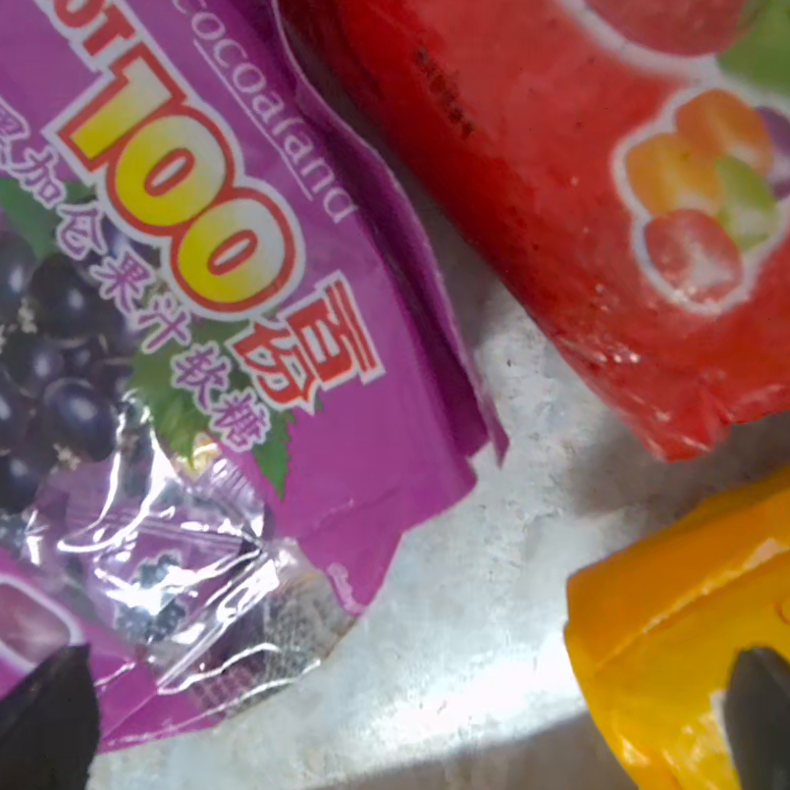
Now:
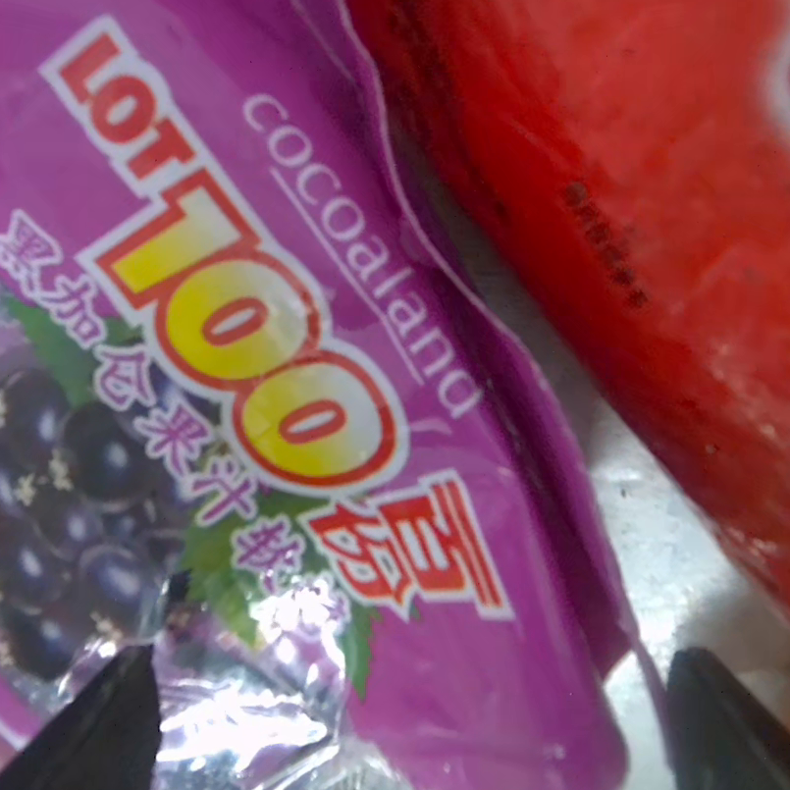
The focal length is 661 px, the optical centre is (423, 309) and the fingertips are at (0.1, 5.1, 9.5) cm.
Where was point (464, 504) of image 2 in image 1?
[348, 296]
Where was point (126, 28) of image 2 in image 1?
out of view
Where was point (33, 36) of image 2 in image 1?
out of view
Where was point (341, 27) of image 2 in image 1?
out of view
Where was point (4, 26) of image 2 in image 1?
out of view
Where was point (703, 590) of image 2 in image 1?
[577, 441]
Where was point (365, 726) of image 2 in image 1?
[285, 524]
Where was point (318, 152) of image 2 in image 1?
[229, 32]
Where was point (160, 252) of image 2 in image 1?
[109, 118]
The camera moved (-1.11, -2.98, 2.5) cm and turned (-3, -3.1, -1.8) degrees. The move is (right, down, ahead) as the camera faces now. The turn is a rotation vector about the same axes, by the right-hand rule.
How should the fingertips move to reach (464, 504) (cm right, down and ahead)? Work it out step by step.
In image 1: (348, 296)
Lens distortion: small
Without the rotation = (348, 296) rotated by (3, 3.1, 1.8) degrees = (385, 260)
Disparity in y = 260 - 504 = -244 px
Pixels from centre = 260 - 309 = -49 px
Depth = (focal length × move down - pixels from centre × move ahead) / disparity = (661 × (-2.98) - (-49) × 2.5) / (-244) = (-1969.78 - (-122.5)) / (-244) = -1847.28 / (-244) = 7.6 cm
Right of the camera = (x - centre x) × depth / focal length = (464 - 423) × 7.6 / 661 = 0.5 cm
Down from the camera = (y - centre y) × depth / focal length = (504 - 309) × 7.6 / 661 = 2.2 cm
From the fingertips = (right, down, depth) - fingertips = (0.5, 2.2, 7.6) - (0.1, 5.1, 9.5) = (0.4, -2.9, -1.9) cm
Would closing now pinch that exact spot? no
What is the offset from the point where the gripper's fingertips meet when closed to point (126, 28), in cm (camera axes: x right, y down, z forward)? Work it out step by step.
In image 1: out of view, so can't triangulate
Estimated depth ≈ 7.6 cm
Right of the camera ≈ -3.4 cm
Down from the camera ≈ -3.0 cm
From the fingertips = (right, down, depth) - fingertips = (-3.4, -3.0, 7.6) - (0.1, 5.1, 9.5) = (-3.5, -8.1, -1.9) cm
Would closing now pinch that exact spot? no
